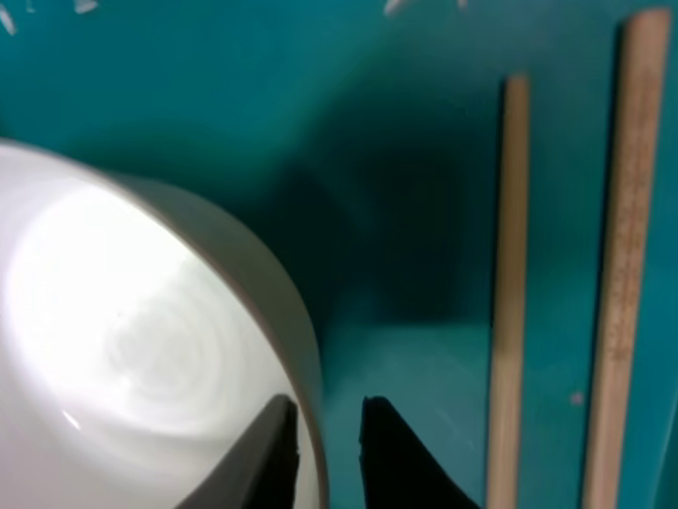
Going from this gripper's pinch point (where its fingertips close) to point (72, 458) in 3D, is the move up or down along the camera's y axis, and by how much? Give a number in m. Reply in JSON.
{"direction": "down", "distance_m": 0.024}

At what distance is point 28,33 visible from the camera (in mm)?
115

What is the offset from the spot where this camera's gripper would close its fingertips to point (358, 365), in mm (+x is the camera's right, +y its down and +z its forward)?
(8, -5, 29)

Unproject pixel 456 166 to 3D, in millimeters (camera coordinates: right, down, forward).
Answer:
(27, -20, 106)

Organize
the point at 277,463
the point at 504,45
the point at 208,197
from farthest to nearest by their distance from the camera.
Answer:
the point at 208,197 → the point at 504,45 → the point at 277,463

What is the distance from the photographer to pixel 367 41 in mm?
102

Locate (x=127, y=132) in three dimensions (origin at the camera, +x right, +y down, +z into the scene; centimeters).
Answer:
(-5.5, -3.2, 11.8)

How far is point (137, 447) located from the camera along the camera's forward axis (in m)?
0.131

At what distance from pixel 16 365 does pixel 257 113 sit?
0.096m

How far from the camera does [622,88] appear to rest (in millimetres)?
95

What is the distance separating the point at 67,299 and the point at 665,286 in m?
0.147

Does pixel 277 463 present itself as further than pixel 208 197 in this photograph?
No

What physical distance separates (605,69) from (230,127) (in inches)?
3.31

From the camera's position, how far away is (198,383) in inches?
4.93

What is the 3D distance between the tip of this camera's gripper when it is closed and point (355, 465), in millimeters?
46

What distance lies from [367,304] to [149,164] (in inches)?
2.68

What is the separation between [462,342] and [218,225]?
0.068 metres

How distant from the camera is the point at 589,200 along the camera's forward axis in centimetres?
10.2

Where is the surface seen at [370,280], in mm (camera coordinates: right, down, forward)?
(8, 7, 117)

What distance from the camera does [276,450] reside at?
0.074 meters

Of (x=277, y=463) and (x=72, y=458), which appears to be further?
(x=72, y=458)

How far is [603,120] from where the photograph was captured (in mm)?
98

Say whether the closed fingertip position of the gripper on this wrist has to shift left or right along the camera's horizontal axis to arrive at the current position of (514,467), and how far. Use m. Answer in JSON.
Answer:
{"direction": "right", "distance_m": 0.049}

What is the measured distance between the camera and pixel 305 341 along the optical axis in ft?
0.363

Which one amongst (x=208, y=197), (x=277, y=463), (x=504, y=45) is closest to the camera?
(x=277, y=463)

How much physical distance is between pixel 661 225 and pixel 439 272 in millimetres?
48

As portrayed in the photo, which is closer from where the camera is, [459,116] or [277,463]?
[277,463]
